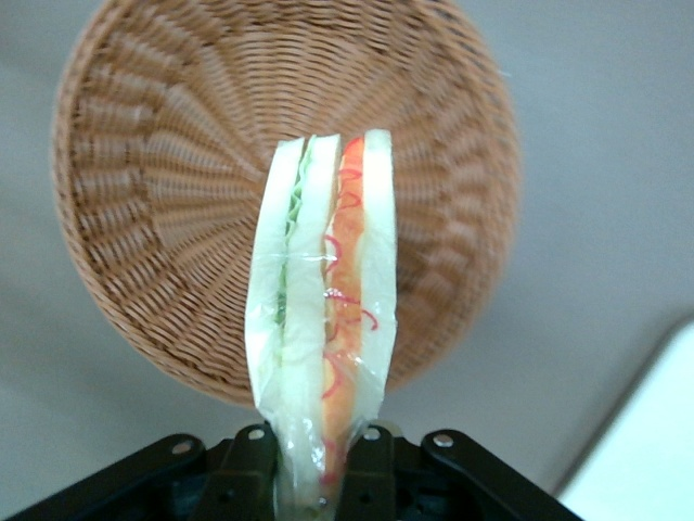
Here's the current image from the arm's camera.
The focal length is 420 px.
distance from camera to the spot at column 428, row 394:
33.2 cm
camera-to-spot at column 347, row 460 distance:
10.5 cm
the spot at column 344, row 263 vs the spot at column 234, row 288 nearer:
the spot at column 344, row 263
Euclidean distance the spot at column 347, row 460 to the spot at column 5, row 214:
38.0 cm
